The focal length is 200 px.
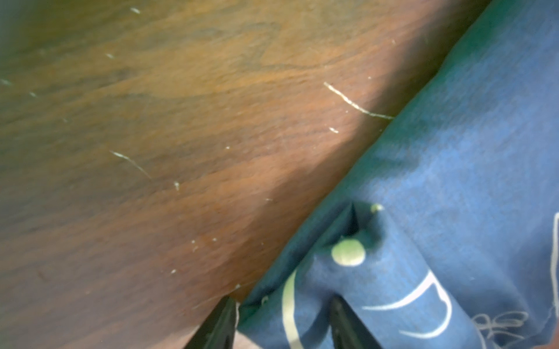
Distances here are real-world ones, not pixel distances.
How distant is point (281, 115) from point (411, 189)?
0.225 ft

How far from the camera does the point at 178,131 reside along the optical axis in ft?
0.268

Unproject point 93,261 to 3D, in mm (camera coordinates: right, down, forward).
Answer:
(-75, 30, 79)

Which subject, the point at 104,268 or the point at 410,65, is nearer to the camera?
the point at 104,268

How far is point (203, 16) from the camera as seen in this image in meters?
0.079

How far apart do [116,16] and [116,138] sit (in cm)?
4.2

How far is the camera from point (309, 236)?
0.297 feet

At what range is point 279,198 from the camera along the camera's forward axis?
0.314ft

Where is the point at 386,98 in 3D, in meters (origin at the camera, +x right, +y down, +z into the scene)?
(0.057, -0.041, 0.103)

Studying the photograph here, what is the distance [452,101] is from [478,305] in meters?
0.115

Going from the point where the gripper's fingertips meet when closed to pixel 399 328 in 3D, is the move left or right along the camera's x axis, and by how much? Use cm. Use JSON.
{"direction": "right", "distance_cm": 5.2}

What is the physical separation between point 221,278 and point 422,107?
120 mm

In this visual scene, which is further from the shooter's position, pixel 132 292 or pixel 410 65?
pixel 410 65

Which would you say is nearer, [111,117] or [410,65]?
[111,117]

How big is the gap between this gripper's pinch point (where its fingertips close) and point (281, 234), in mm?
26

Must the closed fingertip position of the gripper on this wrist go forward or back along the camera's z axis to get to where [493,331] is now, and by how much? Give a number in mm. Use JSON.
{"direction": "forward", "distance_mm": 27}

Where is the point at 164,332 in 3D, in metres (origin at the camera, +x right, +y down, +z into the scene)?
(-0.053, 0.065, 0.089)

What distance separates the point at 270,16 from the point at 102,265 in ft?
0.396

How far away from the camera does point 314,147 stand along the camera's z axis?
0.318ft

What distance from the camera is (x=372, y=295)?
77 millimetres

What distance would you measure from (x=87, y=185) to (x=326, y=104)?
10.6 cm

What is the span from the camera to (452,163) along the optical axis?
9.3 centimetres

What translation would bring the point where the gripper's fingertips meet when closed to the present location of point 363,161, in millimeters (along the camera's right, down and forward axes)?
(42, -60, 1)

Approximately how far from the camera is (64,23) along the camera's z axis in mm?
68

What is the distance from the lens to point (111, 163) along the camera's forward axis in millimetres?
77
